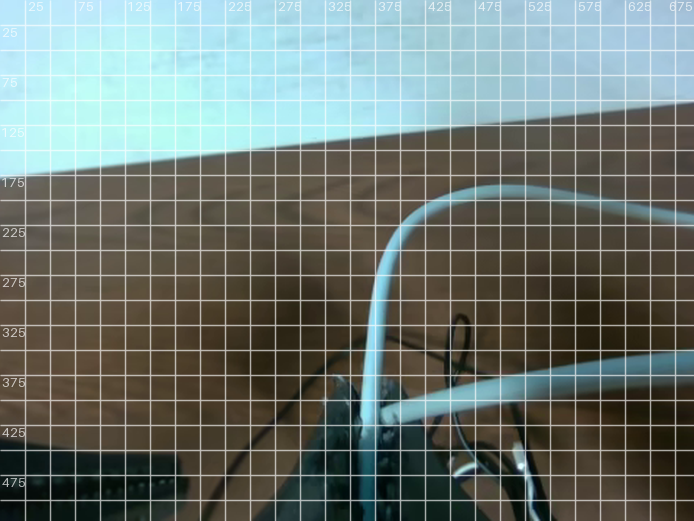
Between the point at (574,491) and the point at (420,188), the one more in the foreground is the point at (574,491).
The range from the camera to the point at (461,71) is 48.9 centimeters.
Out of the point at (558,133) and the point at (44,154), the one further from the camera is the point at (44,154).
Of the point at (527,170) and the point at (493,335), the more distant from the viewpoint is the point at (527,170).
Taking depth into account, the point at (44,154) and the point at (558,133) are 69.2 centimeters apart.
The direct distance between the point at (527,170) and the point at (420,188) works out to 11.6 centimeters.
